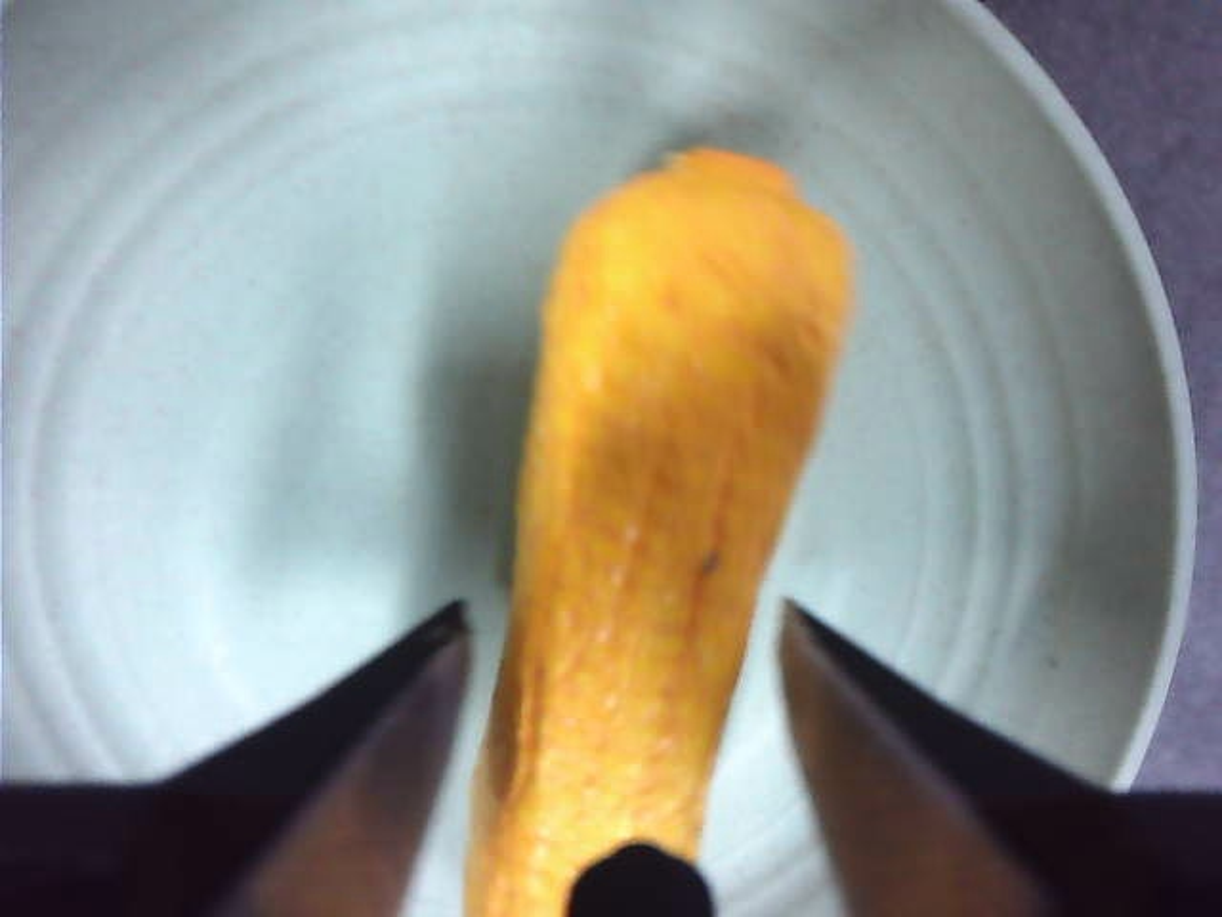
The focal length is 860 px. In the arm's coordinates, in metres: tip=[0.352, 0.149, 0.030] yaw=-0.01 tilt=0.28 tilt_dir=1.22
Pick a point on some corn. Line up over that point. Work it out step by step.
Corn: at (669, 537)
Spot straight below the gripper: (625, 622)
Error right in the picture ≈ 0.003 m
Error up in the picture ≈ 0.018 m
Picture right, in the arm's axes = (cos(yaw), sin(yaw)) = (cos(-0.01), sin(-0.01)) = (1.000, -0.010)
Picture up, in the arm's axes = (-sin(yaw), cos(yaw)) = (0.010, 1.000)
Move = error right × picture right + error up × picture up = 0.003 × (1.000, -0.010) + 0.018 × (0.010, 1.000) = (0.003, 0.018) m
Goal = tip + move = (0.352, 0.149) + (0.003, 0.018) = (0.355, 0.167) m
Length of the move = √(0.003² + 0.018²) = 0.018 m
Lined up before the move (within 0.02 m)? 0.018 < 0.02, so yes
